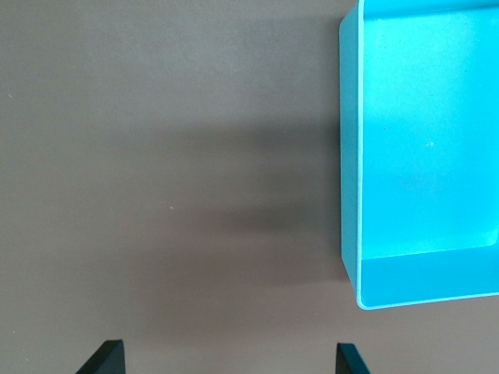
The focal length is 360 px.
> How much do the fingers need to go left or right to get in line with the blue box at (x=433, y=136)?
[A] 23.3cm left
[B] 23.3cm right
[B] 23.3cm right
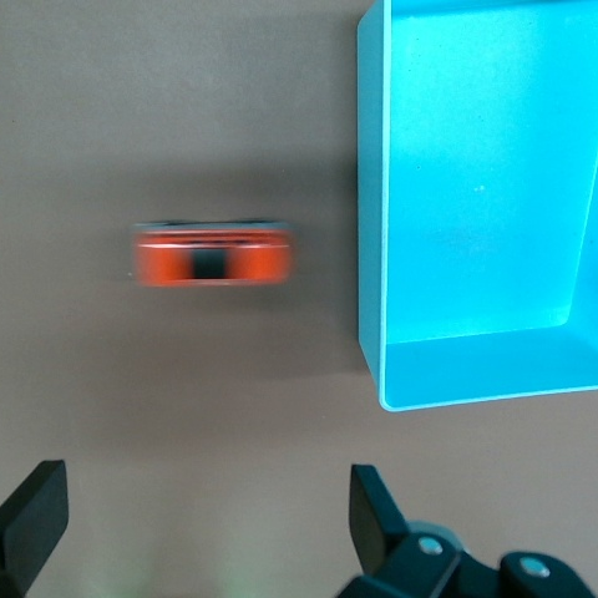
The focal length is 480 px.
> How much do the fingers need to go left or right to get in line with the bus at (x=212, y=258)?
1.4cm left
